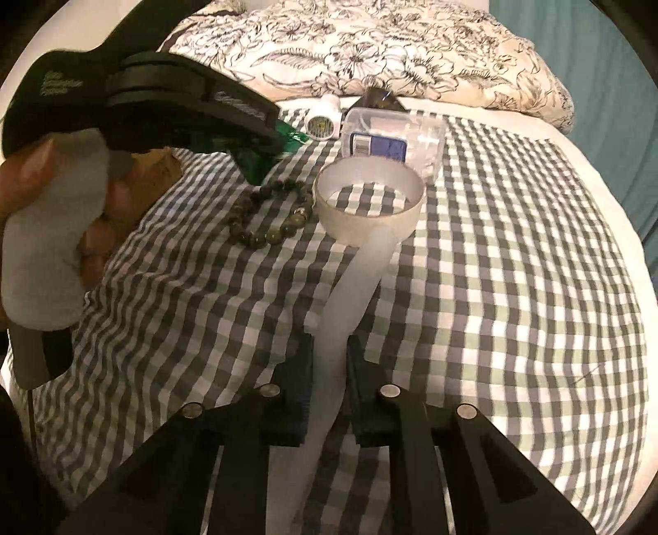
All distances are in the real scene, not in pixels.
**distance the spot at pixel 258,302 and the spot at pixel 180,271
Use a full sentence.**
Between the spot at pixel 258,302 and the spot at pixel 180,271, the distance is 8.1 centimetres.

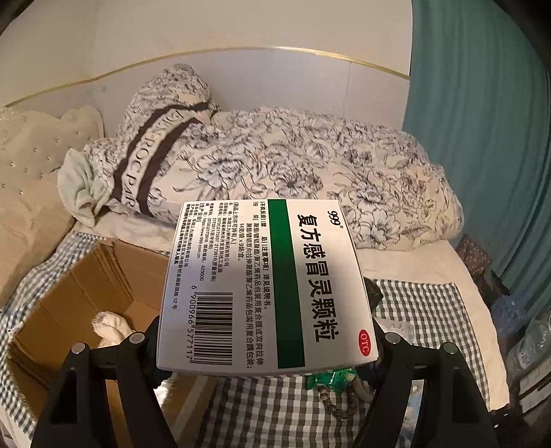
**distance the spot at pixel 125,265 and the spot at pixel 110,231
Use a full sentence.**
Between the spot at pixel 125,265 and the spot at pixel 110,231, the distance is 33.6 centimetres.

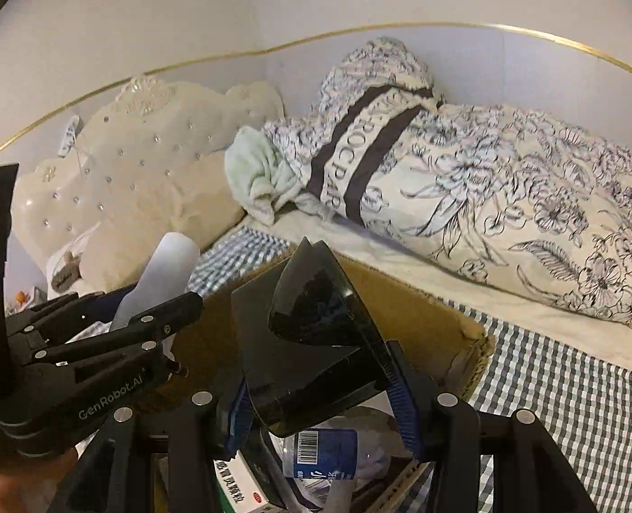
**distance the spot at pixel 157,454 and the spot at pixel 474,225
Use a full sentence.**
Between the spot at pixel 157,454 and the spot at pixel 474,225, the distance is 45.0 centimetres.

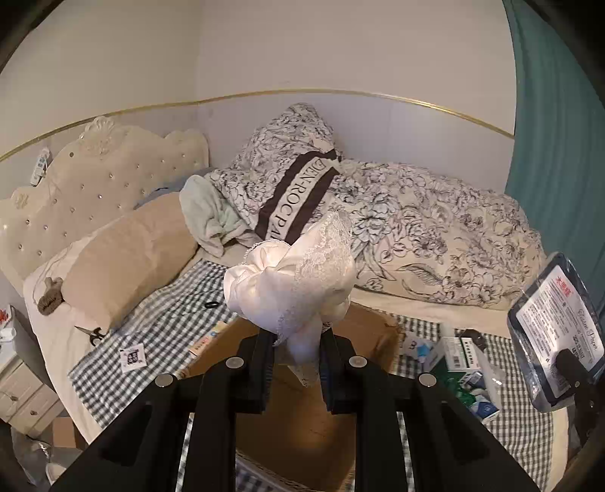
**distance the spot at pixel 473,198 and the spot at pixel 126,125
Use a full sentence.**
Between the spot at pixel 473,198 and the spot at pixel 126,125, the distance is 173.9 centimetres.

